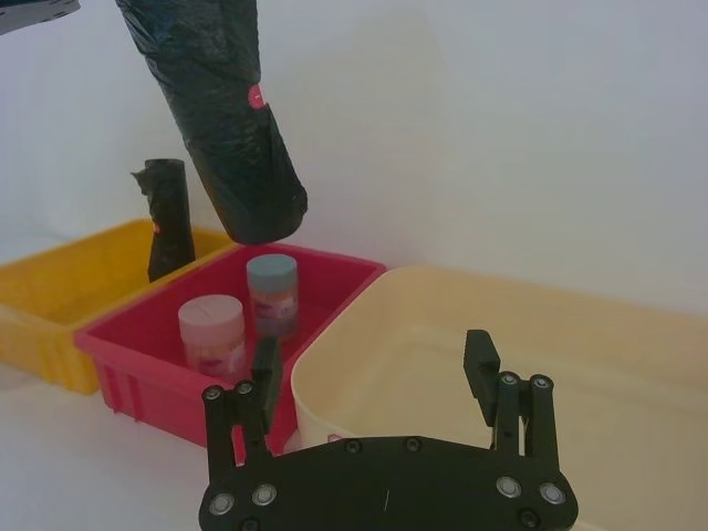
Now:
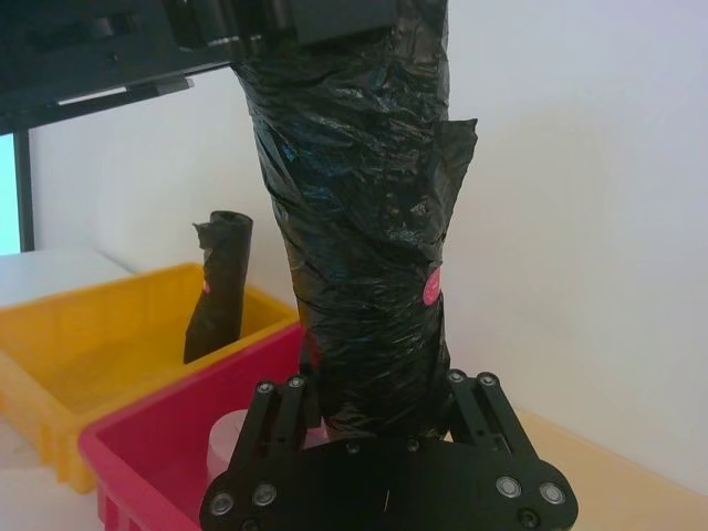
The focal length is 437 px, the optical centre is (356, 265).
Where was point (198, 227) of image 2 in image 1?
[136, 175]
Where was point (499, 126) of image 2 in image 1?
[364, 31]
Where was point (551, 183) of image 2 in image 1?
[413, 69]
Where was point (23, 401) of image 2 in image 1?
[19, 328]
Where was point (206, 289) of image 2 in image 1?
[156, 230]
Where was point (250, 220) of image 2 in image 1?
[181, 162]
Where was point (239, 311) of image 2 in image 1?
[191, 245]
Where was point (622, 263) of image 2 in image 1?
[477, 122]
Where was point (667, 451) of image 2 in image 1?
[540, 263]
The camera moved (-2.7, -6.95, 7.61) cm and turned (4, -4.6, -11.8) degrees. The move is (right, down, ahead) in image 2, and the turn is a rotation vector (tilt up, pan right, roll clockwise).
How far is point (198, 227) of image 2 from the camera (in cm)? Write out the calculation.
Match in image 1: (136, 175)
Lens distortion: small
Corrected for the turn = (136, 175) rotated by (-4, 4.6, 11.8) degrees = (200, 171)
Parallax in y = 171 - 227 = -56 px
Pixels from centre = 171 - 265 = -94 px
Depth = (focal length × move down - pixels from centre × move ahead) / parallax = (437 × (-6.95) - (-94) × 7.61) / (-56) = (-3037.15 - (-715.34)) / (-56) = -2321.81 / (-56) = 41.5 cm
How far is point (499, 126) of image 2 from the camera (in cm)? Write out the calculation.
Match in image 1: (364, 31)
Lens distortion: small
Corrected for the turn = (364, 31) rotated by (-4, 4.6, 11.8) degrees = (442, 77)
Parallax in x = 442 - 499 = -57 px
Pixels from centre = 442 - 356 = 86 px
Depth = (focal length × move right - pixels from centre × move ahead) / parallax = (437 × (-2.7) - 86 × 7.61) / (-57) = (-1179.9 - 654.46) / (-57) = -1834.36 / (-57) = 32.2 cm
